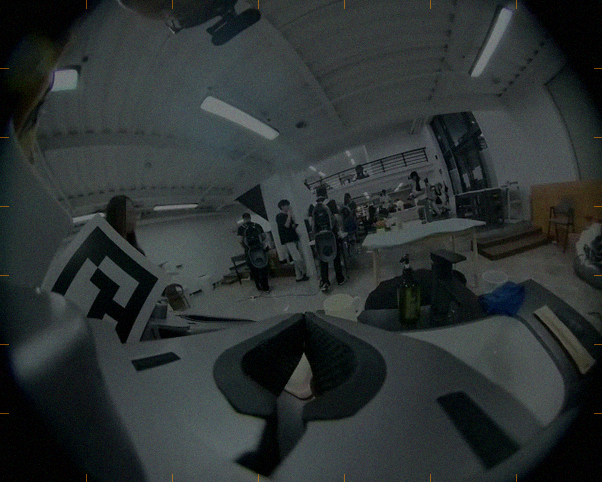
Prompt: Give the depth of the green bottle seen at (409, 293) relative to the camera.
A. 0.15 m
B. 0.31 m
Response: B

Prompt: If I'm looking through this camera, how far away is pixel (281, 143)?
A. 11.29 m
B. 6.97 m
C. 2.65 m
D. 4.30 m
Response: C

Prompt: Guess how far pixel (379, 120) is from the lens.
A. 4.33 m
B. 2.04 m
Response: B

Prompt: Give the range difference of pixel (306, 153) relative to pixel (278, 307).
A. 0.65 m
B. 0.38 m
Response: A

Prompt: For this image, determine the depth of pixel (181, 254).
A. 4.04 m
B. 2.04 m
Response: A

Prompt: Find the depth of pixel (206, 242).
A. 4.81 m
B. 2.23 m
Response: A

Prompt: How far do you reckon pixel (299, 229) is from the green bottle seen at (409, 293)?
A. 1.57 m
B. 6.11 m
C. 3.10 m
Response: C

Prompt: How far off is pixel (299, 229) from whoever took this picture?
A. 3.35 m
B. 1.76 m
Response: A

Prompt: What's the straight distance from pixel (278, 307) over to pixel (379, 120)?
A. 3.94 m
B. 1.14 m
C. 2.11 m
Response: A

